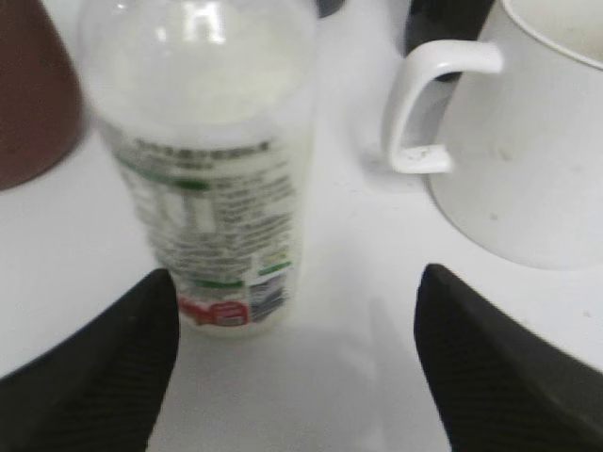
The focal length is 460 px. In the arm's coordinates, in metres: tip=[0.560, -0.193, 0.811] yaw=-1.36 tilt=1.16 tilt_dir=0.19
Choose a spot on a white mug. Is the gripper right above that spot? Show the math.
White mug: at (513, 162)
Spot straight below the gripper: (290, 370)
Gap right in the image: about 0.079 m
Gap up in the image: about 0.063 m
Image right, in the arm's axes = (cos(yaw), sin(yaw)) = (cos(-1.36), sin(-1.36)) = (0.209, -0.978)
Image up, in the arm's axes = (-sin(yaw), cos(yaw)) = (0.978, 0.209)
Move = gap right * image right + gap up * image up = 0.079 * (0.209, -0.978) + 0.063 * (0.978, 0.209) = (0.078, -0.064) m
Target = tip + move = (0.560, -0.193) + (0.078, -0.064) = (0.638, -0.257) m
Length of the move = sqrt(0.078^2 + (-0.064)^2) = 0.101 m
Lined up (within 0.02 m)? 0.101 >= 0.02, so no
